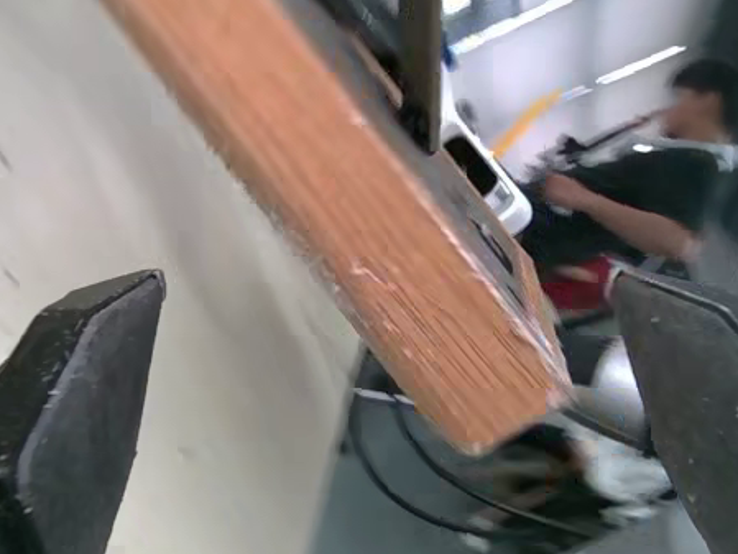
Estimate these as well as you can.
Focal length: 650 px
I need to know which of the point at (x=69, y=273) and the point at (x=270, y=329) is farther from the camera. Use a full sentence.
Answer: Between the point at (x=270, y=329) and the point at (x=69, y=273), the one that lies farther from the camera is the point at (x=270, y=329).
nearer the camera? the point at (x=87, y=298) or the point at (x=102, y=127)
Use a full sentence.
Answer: For the point at (x=87, y=298) versus the point at (x=102, y=127), closer to the camera is the point at (x=87, y=298).
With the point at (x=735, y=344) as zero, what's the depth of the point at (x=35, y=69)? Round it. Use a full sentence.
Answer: Subtracting the depth of the point at (x=735, y=344) from that of the point at (x=35, y=69) gives 10 inches.
